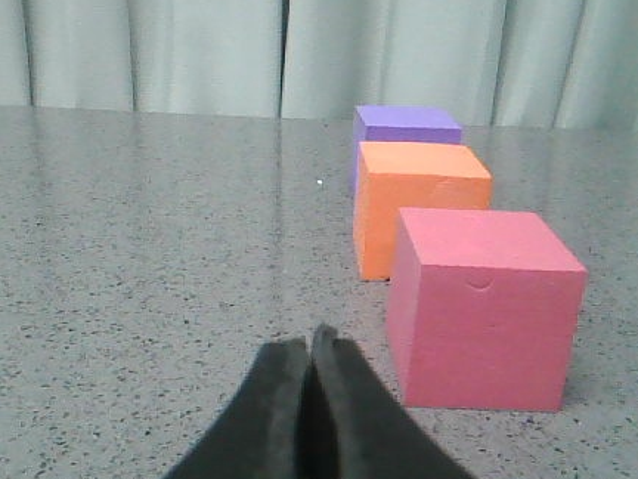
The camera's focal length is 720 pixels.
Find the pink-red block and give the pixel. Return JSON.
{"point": [483, 308]}
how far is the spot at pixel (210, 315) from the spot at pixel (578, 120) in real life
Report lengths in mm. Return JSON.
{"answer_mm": 525}
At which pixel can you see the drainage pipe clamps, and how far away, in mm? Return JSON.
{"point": null, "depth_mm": null}
